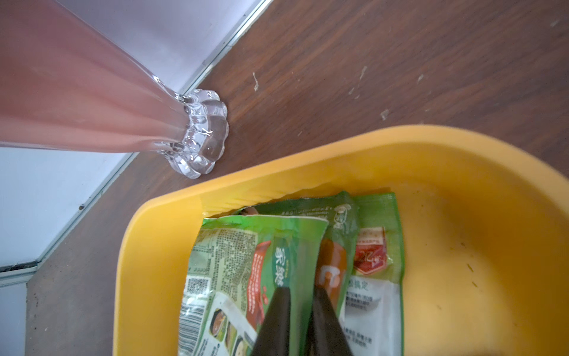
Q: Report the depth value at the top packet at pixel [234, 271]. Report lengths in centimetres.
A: around 12 cm
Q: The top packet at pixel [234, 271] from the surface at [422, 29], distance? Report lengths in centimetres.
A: around 18 cm
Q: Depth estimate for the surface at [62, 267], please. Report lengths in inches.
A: around 14 in
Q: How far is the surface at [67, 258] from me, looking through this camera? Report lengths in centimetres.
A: around 35 cm
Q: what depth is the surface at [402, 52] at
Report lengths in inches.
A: around 5 in
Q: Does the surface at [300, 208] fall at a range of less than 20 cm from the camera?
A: yes
